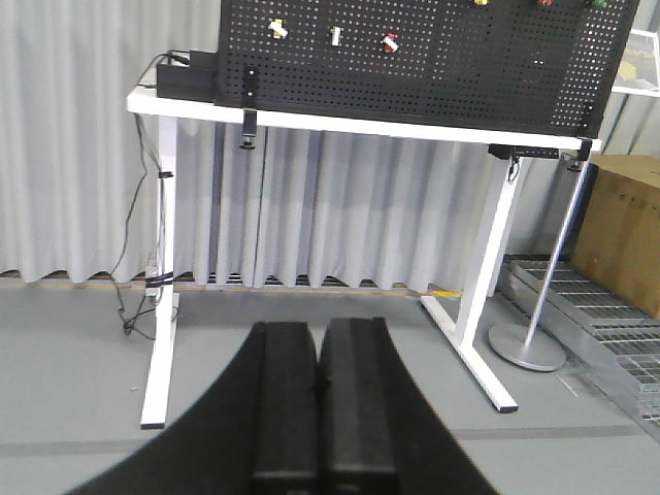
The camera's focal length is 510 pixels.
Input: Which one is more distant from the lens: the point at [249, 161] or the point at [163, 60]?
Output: The point at [249, 161]
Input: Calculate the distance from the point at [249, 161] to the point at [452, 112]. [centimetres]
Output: Approximately 87 cm
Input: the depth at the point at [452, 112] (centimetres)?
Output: Approximately 124 cm
